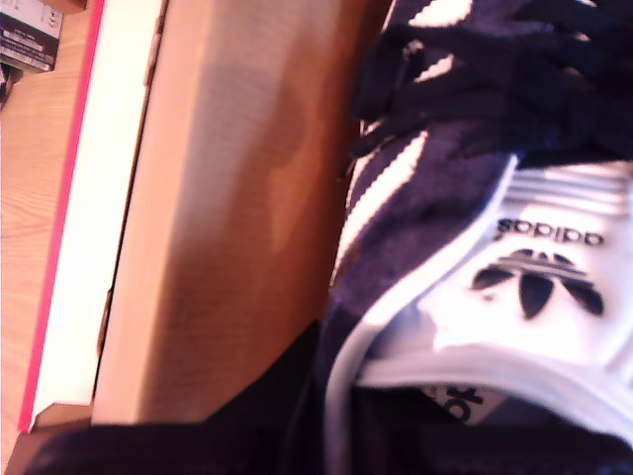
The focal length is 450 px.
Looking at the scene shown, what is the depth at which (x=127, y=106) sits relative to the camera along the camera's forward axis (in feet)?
1.00

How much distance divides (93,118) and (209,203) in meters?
0.21

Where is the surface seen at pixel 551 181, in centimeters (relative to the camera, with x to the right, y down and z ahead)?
(3.6, -0.9, 7.2)

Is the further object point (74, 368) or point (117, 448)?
point (74, 368)

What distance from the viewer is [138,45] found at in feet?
0.99

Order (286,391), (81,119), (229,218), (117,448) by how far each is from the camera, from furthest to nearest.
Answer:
(81,119) > (229,218) > (286,391) > (117,448)

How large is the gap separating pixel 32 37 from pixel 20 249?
7.19 inches

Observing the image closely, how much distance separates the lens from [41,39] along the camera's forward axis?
38.5 cm

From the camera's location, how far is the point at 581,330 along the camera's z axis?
0.07m

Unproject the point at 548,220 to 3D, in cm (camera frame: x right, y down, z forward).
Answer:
(3.5, -0.3, 7.0)

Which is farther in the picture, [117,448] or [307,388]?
[307,388]

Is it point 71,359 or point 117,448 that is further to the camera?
point 71,359

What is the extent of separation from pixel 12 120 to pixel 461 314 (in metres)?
0.50

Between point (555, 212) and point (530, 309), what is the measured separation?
1.6cm

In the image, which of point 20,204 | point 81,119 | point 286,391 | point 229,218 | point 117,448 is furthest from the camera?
point 20,204

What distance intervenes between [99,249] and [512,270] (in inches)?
11.84

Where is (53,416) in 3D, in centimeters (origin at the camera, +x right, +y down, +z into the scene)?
(-18.2, 12.1, 30.6)

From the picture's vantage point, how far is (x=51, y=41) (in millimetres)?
393

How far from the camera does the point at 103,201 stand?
306 millimetres

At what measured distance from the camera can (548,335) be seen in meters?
0.07

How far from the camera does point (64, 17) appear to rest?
0.40 m

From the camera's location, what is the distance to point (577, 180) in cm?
7.1

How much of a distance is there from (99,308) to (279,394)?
0.27 meters
